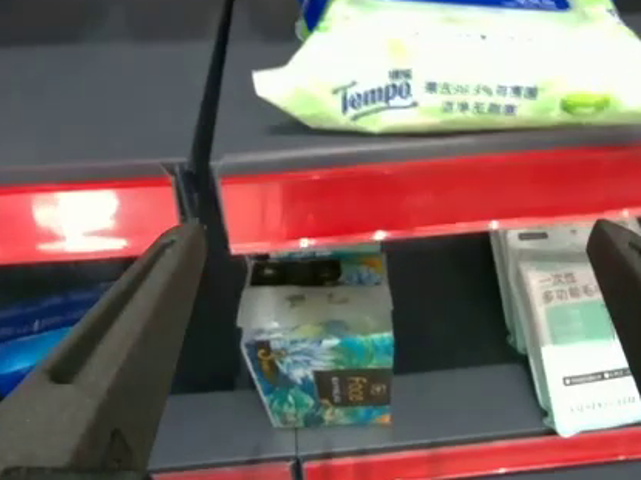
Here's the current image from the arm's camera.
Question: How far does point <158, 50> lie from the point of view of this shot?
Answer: Around 0.337 metres.

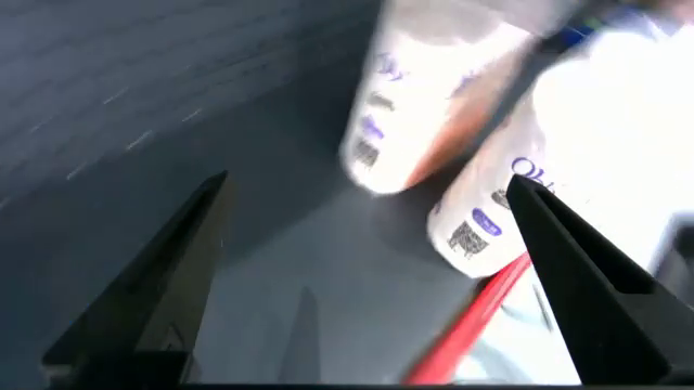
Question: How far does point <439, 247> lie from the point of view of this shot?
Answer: Around 0.293 metres.

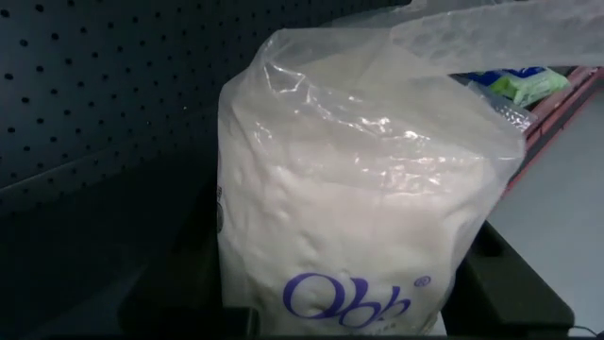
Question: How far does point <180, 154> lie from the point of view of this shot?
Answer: Around 0.452 metres.

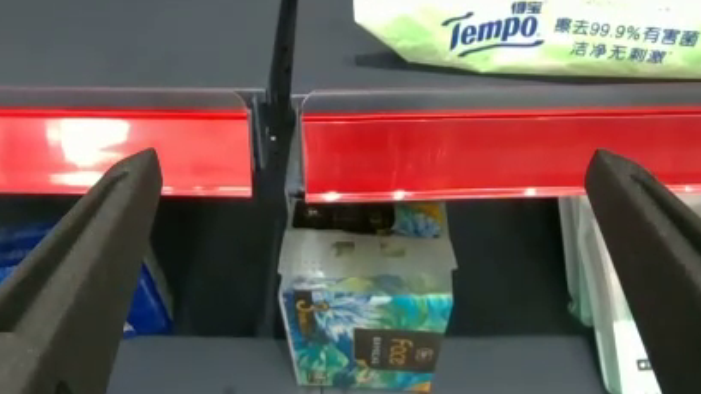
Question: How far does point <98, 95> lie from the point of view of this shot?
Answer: Around 0.241 metres.

